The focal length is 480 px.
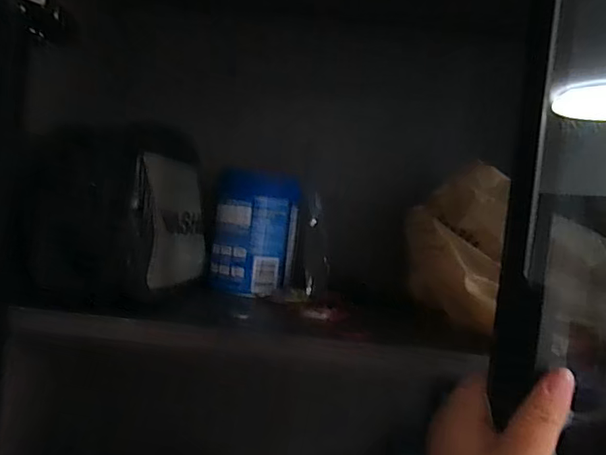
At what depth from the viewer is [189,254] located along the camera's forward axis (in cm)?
49.9

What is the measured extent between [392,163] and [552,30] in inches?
15.44

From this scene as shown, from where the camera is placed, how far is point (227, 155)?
0.592 meters

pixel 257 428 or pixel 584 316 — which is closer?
pixel 584 316

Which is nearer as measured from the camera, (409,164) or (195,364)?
(195,364)

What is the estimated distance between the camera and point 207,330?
1.799ft

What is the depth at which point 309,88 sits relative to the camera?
623 millimetres

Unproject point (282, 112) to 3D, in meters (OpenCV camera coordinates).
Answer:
(-0.026, -0.148, 0.618)

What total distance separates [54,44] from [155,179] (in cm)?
15.0

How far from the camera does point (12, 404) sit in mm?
389

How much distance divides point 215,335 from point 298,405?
0.159 metres

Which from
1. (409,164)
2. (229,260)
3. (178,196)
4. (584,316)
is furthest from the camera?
(409,164)

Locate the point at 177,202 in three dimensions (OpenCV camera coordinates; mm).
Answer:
(-120, -24, 460)

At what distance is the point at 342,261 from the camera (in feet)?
2.182

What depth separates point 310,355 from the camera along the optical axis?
0.630 meters

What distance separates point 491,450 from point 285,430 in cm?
40.7

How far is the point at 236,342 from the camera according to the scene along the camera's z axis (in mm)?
575

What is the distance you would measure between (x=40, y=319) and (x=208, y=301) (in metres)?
0.189

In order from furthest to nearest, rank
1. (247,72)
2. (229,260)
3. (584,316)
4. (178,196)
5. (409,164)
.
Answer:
(409,164) > (247,72) > (229,260) > (178,196) > (584,316)

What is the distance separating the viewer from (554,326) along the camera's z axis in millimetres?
395

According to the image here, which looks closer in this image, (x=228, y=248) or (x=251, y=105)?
(x=228, y=248)

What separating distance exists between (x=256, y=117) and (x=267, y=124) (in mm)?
17

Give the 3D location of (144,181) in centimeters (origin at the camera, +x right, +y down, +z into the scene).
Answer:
(-12.8, -3.7, 38.7)
